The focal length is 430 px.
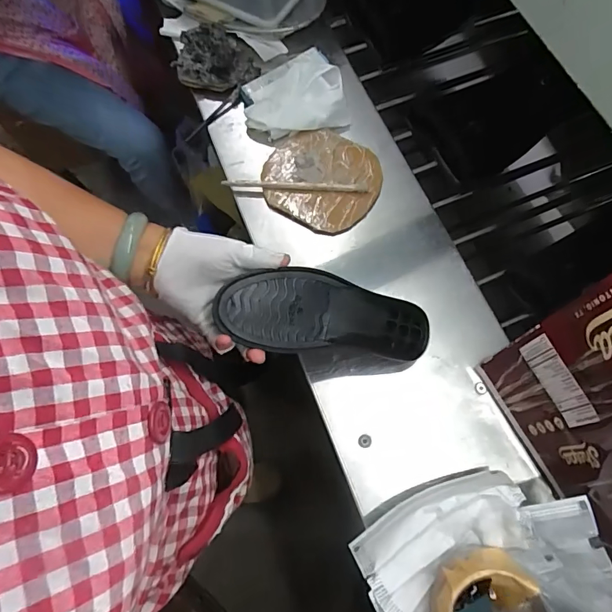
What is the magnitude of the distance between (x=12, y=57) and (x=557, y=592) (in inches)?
48.42

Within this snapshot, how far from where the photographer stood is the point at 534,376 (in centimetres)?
40.9

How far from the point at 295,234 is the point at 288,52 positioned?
307 mm

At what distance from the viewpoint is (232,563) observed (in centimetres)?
115.8

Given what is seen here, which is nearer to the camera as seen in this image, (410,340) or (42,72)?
(410,340)

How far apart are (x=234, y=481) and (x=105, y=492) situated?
220mm

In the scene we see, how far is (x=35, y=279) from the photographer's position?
0.706 ft

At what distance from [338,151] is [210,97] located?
220 millimetres

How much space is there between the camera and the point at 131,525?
22.4cm

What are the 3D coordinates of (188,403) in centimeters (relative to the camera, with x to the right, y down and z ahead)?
(-9.9, 8.1, 38.1)

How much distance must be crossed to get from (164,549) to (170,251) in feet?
0.79

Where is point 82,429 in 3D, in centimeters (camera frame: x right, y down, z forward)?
(-10.7, 5.9, 22.0)

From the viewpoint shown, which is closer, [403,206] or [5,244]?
[5,244]

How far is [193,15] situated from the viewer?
2.207 ft

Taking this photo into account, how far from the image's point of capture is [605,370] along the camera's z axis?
1.056 ft

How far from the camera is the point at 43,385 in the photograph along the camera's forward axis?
0.686 ft

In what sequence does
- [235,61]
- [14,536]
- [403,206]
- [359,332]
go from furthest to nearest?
[235,61], [403,206], [359,332], [14,536]

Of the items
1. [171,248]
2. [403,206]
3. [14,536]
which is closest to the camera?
[14,536]

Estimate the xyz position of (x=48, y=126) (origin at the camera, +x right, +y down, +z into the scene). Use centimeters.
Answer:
(-56.5, -40.1, 97.0)

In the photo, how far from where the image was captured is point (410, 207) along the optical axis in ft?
1.86

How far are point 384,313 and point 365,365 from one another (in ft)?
0.29

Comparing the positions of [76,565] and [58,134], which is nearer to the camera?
[76,565]

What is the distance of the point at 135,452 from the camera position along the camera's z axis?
23.9cm
